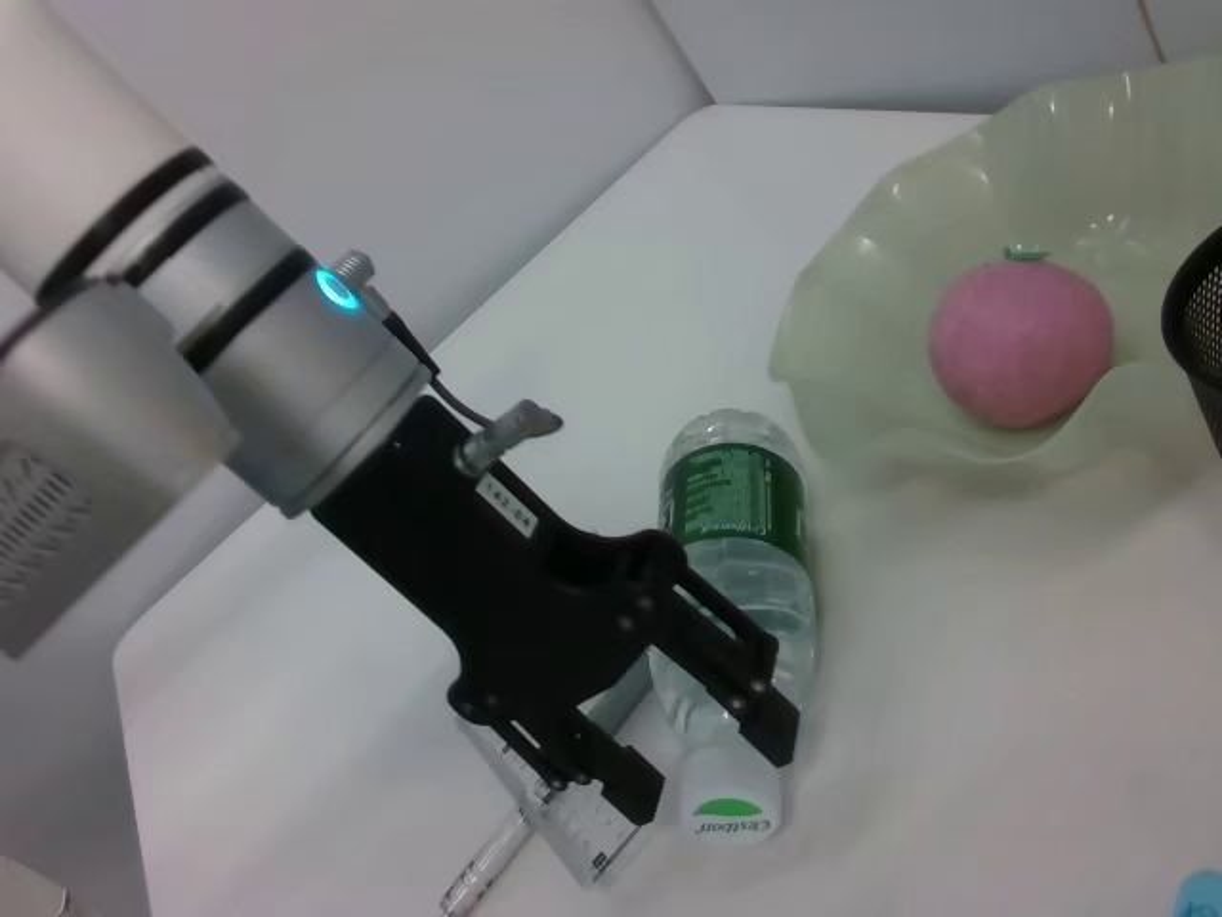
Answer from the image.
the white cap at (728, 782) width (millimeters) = 31
